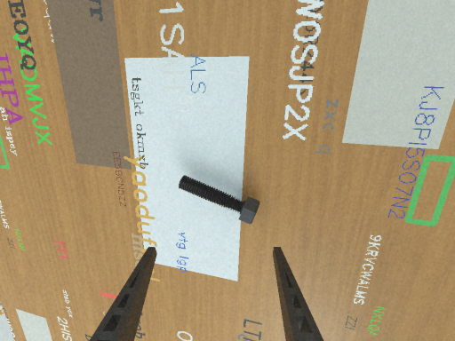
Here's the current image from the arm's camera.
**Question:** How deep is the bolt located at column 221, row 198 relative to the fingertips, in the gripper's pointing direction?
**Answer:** Roughly 52 mm.

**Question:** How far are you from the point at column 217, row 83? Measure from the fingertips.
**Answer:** It measures 112 mm.

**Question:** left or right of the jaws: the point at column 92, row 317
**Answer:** Pretty sure it's left.

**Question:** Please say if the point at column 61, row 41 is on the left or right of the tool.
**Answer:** Should be left.

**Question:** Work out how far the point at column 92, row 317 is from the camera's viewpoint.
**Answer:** It's roughly 280 mm from the lens.

